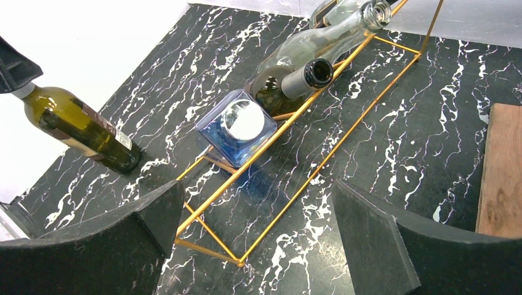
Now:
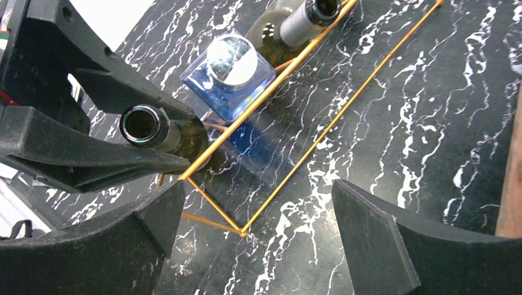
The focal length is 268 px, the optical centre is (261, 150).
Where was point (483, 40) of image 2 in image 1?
[454, 92]
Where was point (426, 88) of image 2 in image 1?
[408, 132]
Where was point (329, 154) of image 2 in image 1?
[321, 189]
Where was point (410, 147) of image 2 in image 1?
[394, 185]
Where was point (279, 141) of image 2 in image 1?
[275, 176]
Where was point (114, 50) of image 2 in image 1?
[122, 83]
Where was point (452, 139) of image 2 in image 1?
[431, 179]
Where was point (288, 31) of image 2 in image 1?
[288, 86]
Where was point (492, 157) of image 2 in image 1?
[466, 197]
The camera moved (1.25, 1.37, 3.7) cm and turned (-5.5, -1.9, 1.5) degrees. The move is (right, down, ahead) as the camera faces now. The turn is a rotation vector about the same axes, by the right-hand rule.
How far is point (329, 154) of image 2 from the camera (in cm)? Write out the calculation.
In image 1: (321, 189)
Lens distortion: small
Corrected for the turn = (321, 189) rotated by (5.5, 1.9, -1.5) degrees = (330, 162)
Disparity in y = 162 - 154 = 8 px, too small to triangulate
Depth by eye ≈ 40.4 cm
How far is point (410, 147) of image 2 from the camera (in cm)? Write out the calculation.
In image 1: (394, 185)
Lens distortion: small
Corrected for the turn = (394, 185) rotated by (5.5, 1.9, -1.5) degrees = (405, 156)
Disparity in y = 156 - 147 = 9 px, too small to triangulate
Depth by eye ≈ 37.4 cm
